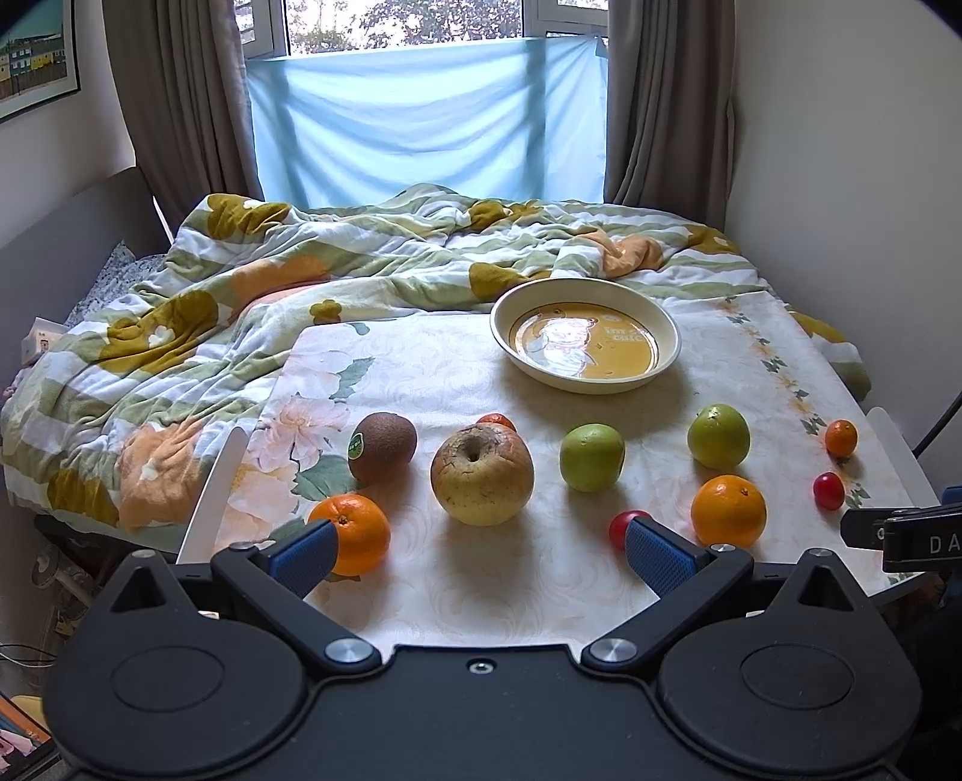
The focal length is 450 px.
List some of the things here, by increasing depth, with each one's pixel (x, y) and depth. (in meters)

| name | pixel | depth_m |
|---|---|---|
| orange fruit | [729, 509] | 0.265 |
| orange fruit | [363, 530] | 0.271 |
| red cherry tomato | [617, 530] | 0.290 |
| red cherry tomato | [828, 489] | 0.292 |
| green fruit | [591, 456] | 0.305 |
| green fruit | [718, 438] | 0.316 |
| brown kiwi | [382, 443] | 0.326 |
| orange fruit | [841, 436] | 0.326 |
| grey curtain | [670, 127] | 1.180 |
| light blue cloth | [516, 119] | 1.319 |

